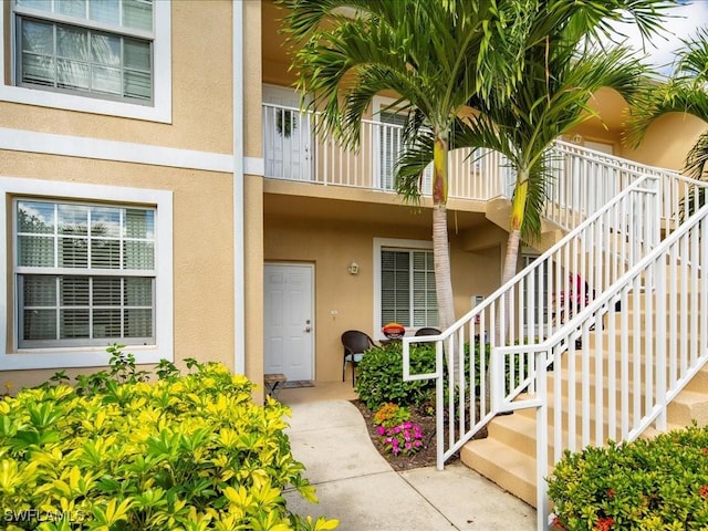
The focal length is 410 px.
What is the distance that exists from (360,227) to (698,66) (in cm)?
541

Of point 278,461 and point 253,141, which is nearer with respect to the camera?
point 278,461

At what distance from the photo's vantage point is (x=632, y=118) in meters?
6.79

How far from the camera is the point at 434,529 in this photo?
2.94 m

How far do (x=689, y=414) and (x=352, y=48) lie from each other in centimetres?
425

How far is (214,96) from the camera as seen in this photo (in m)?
4.79

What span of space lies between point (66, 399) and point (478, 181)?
6.91m

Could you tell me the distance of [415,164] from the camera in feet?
17.7

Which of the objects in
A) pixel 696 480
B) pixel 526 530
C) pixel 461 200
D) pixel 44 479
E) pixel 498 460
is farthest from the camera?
pixel 461 200

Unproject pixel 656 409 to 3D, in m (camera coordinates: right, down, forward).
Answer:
(2.27, 1.08, 3.09)

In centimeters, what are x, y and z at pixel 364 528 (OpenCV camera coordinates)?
(8, 189, 297)

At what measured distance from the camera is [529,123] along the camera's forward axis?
4.56 metres

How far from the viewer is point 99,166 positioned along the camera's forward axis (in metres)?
4.32

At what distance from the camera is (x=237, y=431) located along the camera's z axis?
1.82m

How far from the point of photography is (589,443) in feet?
10.1

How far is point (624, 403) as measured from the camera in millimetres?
3029

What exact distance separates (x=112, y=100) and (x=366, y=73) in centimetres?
278

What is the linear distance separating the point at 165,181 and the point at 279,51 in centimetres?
382

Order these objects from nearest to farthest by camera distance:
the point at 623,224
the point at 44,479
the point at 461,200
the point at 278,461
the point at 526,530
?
the point at 44,479 → the point at 278,461 → the point at 526,530 → the point at 623,224 → the point at 461,200

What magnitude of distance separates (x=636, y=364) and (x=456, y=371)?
190 centimetres

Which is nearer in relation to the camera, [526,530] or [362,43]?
[526,530]

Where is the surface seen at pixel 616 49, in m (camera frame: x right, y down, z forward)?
(2.88, -2.37, 4.52)

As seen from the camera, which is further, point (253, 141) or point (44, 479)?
point (253, 141)
